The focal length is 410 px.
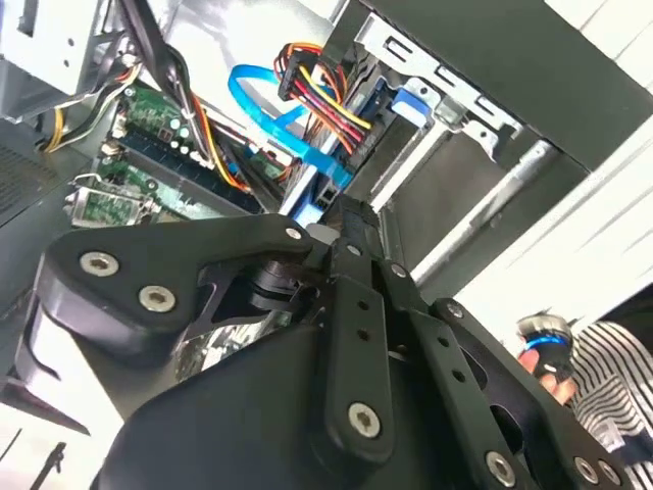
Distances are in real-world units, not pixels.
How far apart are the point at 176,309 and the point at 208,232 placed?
0.03 metres

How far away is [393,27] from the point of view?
0.517 ft

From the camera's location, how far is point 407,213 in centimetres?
33.7

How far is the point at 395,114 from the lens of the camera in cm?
19.3

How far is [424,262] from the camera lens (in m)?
0.22

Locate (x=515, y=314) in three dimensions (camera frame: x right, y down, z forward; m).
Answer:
(0.218, 0.084, 0.460)

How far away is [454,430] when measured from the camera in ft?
0.24

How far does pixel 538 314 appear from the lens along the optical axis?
0.46 m

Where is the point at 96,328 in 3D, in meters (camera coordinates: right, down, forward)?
(-0.039, 0.015, 0.068)

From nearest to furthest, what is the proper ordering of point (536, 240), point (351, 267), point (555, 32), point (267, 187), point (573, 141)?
point (351, 267)
point (555, 32)
point (573, 141)
point (267, 187)
point (536, 240)

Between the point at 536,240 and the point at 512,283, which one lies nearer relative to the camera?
the point at 536,240

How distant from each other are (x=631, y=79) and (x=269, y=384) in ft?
0.59

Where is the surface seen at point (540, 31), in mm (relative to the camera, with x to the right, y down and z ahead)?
(81, -79, 150)

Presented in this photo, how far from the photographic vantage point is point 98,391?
2.62 inches

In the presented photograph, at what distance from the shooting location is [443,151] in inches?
13.06

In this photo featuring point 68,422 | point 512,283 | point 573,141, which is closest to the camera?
point 573,141

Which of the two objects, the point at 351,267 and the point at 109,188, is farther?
the point at 109,188

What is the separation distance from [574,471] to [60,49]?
0.766ft

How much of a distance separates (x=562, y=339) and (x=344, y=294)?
443mm

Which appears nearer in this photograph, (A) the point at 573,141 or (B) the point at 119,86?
(A) the point at 573,141

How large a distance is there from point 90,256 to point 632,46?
0.40 meters

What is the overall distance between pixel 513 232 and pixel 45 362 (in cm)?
19.3

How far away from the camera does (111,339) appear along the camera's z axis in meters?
0.07
